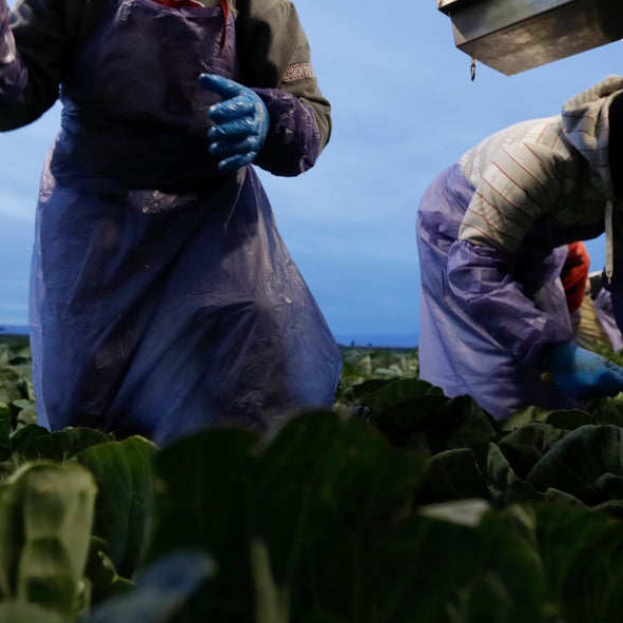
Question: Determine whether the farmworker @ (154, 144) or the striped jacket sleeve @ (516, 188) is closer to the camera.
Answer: the farmworker

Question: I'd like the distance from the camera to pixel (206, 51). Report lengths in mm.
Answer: 1482 millimetres

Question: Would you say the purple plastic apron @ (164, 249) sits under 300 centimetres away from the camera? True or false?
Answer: true

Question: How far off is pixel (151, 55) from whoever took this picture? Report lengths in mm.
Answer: 1445 millimetres

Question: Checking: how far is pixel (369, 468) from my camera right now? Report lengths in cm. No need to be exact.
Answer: 52 centimetres

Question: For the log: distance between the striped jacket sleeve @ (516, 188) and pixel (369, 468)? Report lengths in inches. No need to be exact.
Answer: 66 inches

